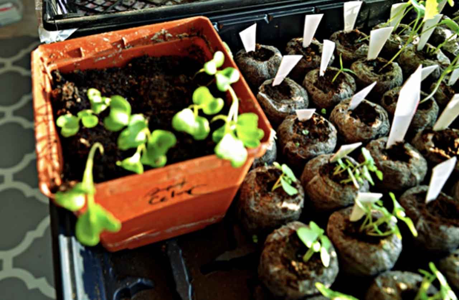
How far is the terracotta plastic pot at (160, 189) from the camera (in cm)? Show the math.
Edge pixels: (34, 134), (272, 134)
Real size ≈ 12.4 cm
Size in pixels = 272 - 34 = 238 px
Focal length ≈ 420 px
Depth = focal length * real size / size in pixels = 420 * 12.4 / 238 = 21.9 cm
